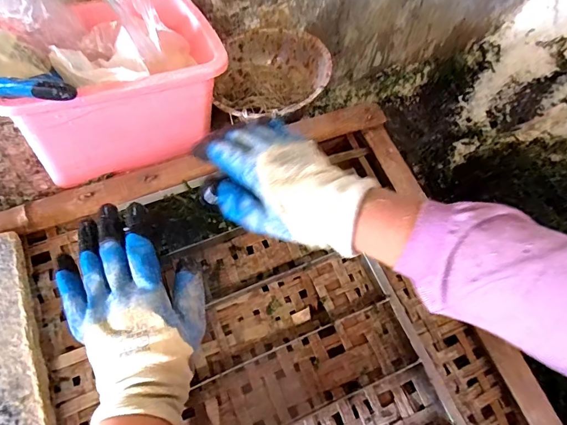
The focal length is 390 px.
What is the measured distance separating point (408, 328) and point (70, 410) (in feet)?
1.075

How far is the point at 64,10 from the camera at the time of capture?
0.487 metres

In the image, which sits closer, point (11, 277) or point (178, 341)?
point (178, 341)

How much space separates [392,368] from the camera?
397 millimetres

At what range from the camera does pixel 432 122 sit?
2.724 ft

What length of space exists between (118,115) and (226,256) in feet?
0.716

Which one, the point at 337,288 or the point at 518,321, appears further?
the point at 337,288

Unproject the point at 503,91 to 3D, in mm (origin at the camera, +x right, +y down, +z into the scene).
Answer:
(485, -267, 893)

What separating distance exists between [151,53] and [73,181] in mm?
199

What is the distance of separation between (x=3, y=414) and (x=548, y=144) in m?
0.958

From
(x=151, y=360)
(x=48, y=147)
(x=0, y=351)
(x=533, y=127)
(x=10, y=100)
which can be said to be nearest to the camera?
(x=151, y=360)

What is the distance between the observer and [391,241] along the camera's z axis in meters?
0.300

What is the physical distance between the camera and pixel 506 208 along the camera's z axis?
0.965 ft

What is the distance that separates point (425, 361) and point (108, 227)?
32.3 centimetres

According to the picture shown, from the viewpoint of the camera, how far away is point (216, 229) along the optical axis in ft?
1.345

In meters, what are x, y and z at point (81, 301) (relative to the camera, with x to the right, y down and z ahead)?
(-0.174, 0.077, 0.327)

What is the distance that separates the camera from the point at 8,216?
1.324 ft

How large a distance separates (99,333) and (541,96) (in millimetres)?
990

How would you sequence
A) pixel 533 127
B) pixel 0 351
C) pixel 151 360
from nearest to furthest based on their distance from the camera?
pixel 151 360
pixel 0 351
pixel 533 127

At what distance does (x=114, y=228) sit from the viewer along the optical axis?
34.7 cm

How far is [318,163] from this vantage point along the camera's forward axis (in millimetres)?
349

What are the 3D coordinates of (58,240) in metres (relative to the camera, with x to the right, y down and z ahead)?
(-0.241, 0.030, 0.406)
